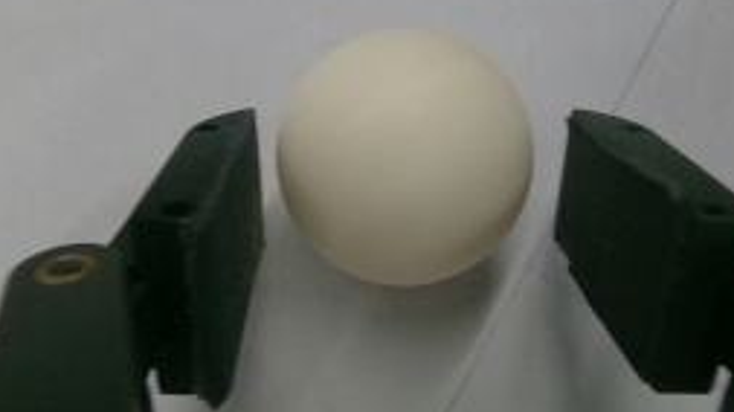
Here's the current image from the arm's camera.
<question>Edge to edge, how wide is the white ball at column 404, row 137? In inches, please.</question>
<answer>The white ball at column 404, row 137: about 1.4 in.</answer>
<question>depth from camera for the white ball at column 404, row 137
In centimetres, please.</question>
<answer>It's about 8.3 cm away.</answer>
